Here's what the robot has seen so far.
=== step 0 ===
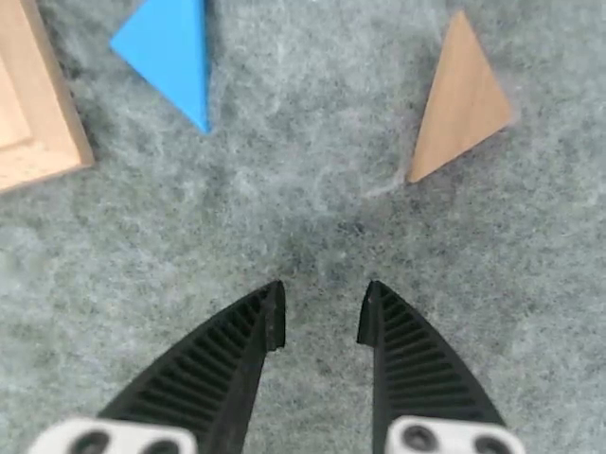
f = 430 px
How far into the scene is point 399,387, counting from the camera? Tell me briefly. It's roughly 0.088 metres from the lens.
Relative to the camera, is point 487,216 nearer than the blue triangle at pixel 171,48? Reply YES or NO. NO.
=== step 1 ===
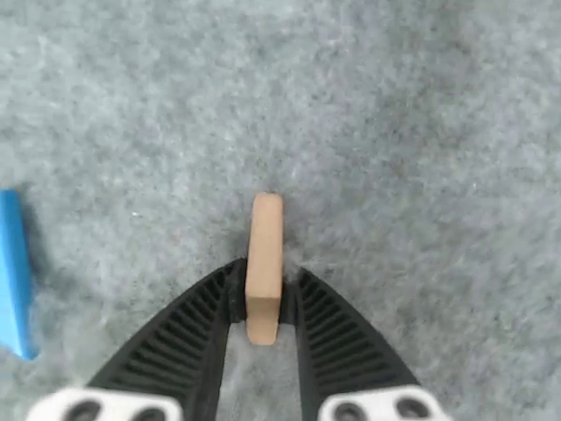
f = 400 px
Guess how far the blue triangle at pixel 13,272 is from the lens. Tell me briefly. The blue triangle at pixel 13,272 sits about 0.111 metres away.
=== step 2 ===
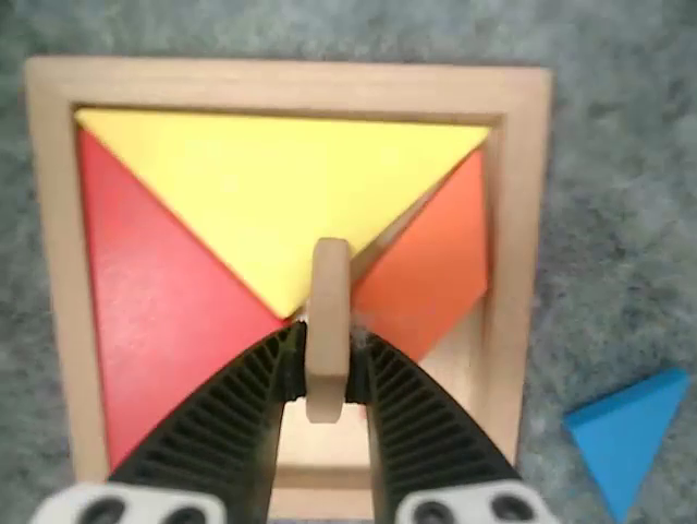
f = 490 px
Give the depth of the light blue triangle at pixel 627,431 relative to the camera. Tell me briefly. Somewhere near 0.141 metres.
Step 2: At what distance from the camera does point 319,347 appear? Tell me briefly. The depth is 0.108 metres.
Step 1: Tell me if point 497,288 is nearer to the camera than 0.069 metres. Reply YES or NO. NO.
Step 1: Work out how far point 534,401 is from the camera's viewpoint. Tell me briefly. I'd say 0.142 metres.
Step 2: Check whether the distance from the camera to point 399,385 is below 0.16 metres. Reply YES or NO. YES.
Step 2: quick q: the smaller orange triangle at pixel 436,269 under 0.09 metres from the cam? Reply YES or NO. NO.
